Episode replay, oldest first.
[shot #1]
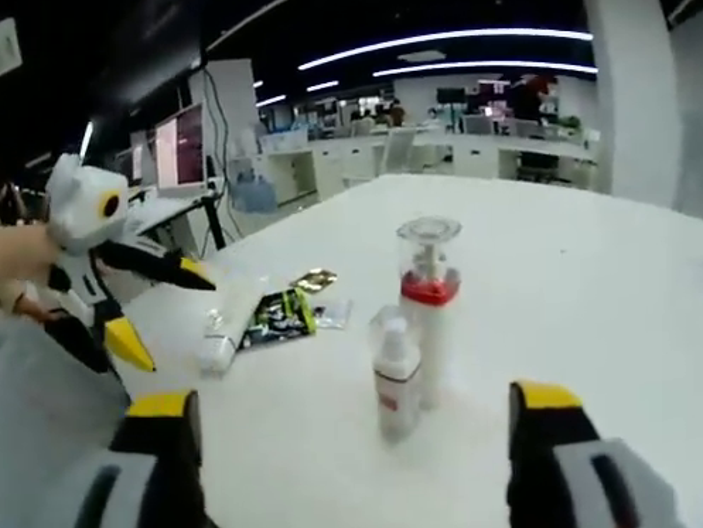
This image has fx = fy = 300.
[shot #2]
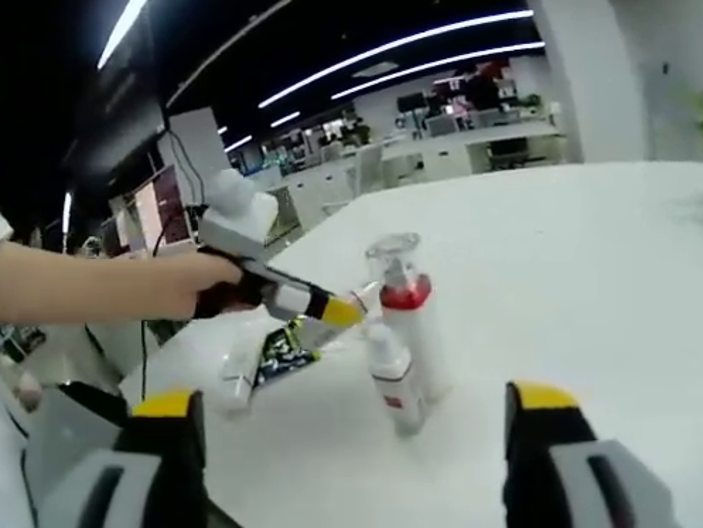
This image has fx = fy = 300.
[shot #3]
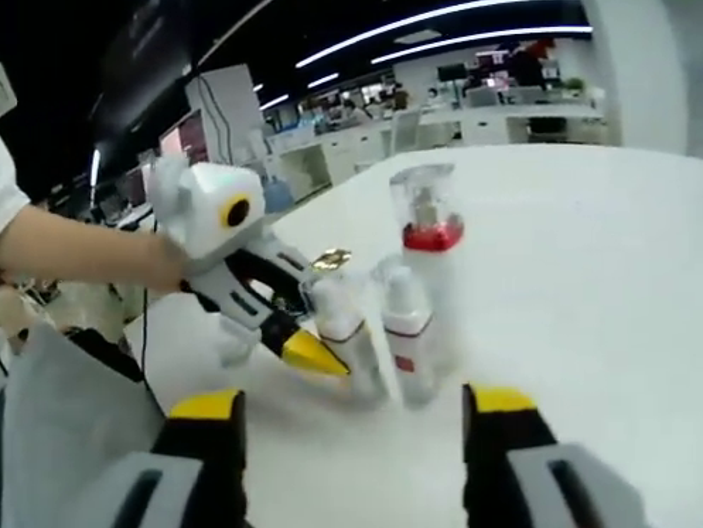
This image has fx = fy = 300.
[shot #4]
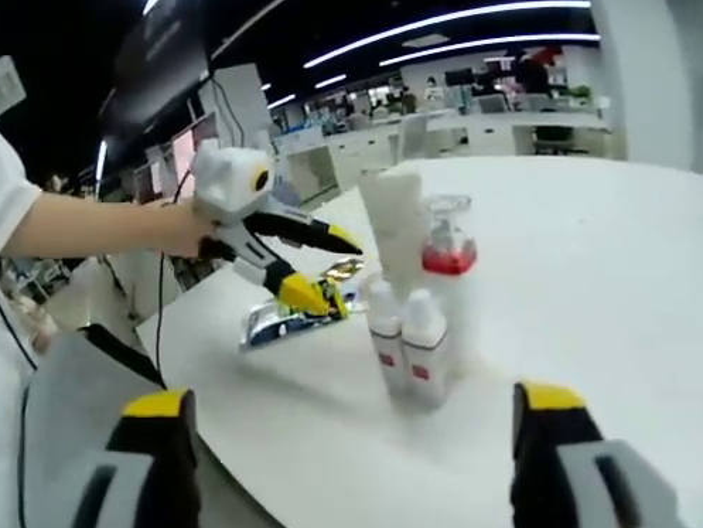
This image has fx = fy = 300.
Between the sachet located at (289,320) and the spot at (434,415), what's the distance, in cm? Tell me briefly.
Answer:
roughly 24.9 centimetres
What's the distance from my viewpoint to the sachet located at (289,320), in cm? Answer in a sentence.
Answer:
That's 41.1 centimetres.
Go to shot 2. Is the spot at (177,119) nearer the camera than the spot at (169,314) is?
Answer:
no
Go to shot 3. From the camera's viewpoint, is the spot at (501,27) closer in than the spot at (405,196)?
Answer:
no
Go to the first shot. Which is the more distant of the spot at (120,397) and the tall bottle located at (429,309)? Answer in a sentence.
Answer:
The more distant is the spot at (120,397).
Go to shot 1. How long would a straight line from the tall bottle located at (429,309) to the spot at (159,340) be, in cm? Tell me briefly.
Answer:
Looks like 40.4 centimetres.
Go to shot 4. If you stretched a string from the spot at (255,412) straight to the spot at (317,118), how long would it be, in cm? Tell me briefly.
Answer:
558.8 centimetres
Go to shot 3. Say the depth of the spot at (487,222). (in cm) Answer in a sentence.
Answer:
The depth is 44.8 centimetres.
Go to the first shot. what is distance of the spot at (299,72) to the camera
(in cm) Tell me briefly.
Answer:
468.4 centimetres from the camera.
